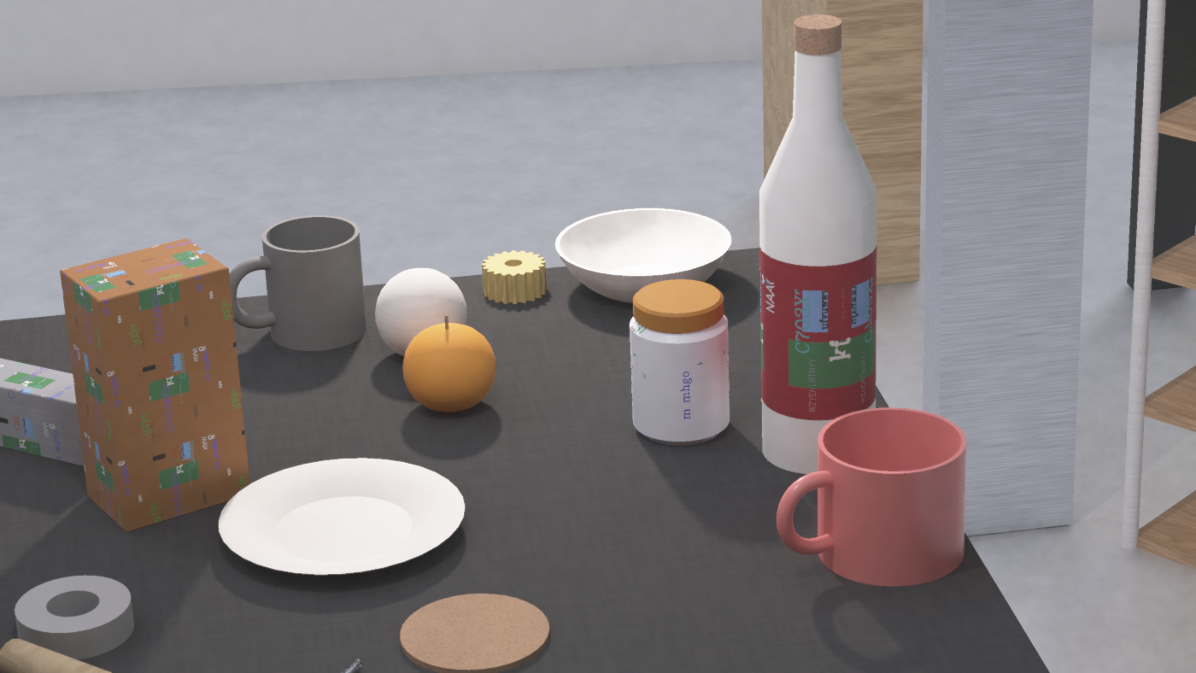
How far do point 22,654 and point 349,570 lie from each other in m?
0.21

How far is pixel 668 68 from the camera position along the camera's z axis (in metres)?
5.20

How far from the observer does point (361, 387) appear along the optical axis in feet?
6.52

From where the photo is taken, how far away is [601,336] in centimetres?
205.2

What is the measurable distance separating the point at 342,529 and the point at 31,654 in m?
0.25

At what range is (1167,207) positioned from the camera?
412.8cm

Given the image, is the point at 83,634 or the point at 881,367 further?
the point at 881,367

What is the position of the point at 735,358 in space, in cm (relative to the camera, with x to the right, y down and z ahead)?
(9.9, 1.6, 201.0)

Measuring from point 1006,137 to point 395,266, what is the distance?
136.0 centimetres

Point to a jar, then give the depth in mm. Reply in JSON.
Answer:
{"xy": [679, 362], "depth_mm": 1852}

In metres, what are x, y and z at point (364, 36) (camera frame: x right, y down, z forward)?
(-0.435, -0.559, 5.172)

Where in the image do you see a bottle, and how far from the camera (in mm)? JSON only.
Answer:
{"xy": [816, 262], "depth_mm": 1776}

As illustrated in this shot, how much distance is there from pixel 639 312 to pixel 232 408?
0.28 meters

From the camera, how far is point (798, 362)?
71.19 inches

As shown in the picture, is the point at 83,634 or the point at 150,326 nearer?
the point at 83,634

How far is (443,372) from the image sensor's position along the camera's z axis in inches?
75.16

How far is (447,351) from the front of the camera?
1.91 m

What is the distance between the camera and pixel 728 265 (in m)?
2.17

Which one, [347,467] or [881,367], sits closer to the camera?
[347,467]
